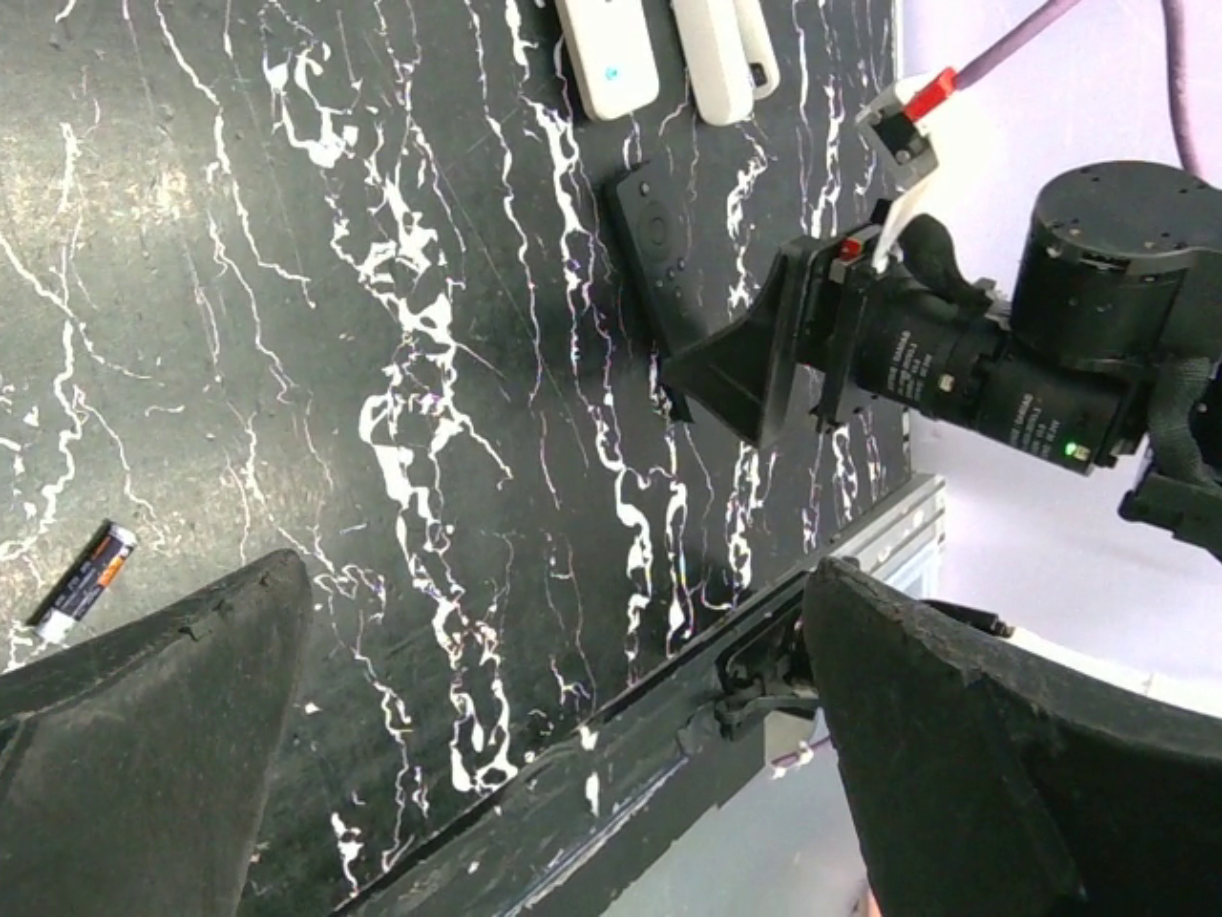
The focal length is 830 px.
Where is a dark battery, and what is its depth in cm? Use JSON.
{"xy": [90, 577], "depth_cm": 26.9}
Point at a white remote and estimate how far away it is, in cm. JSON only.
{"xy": [726, 109], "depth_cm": 47.1}
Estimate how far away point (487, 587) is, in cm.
40.8
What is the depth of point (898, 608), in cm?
11.1
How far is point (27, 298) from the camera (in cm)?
25.5
